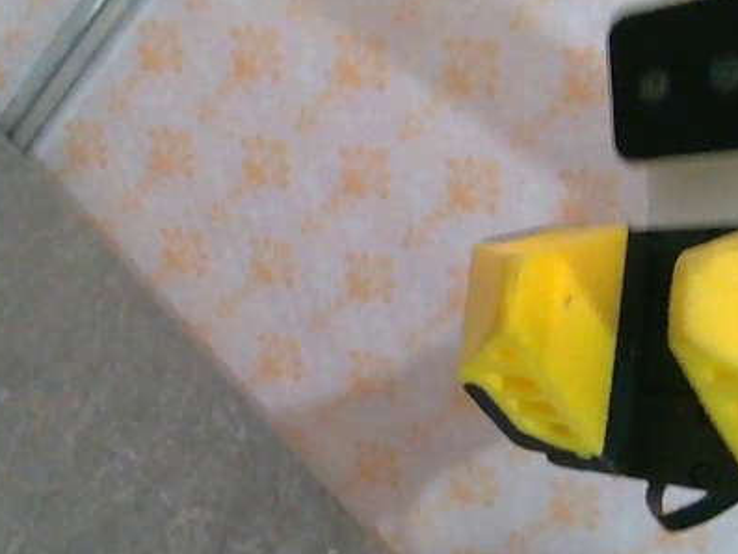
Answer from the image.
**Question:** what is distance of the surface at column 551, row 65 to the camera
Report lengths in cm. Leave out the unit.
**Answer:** 60.2

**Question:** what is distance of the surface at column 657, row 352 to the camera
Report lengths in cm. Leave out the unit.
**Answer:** 19.7

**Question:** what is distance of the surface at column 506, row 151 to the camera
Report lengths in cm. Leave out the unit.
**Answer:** 62.3

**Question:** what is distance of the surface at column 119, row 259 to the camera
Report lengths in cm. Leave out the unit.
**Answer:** 73.1

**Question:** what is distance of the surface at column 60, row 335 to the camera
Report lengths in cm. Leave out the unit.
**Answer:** 55.0

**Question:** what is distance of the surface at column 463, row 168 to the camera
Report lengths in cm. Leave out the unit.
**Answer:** 63.5

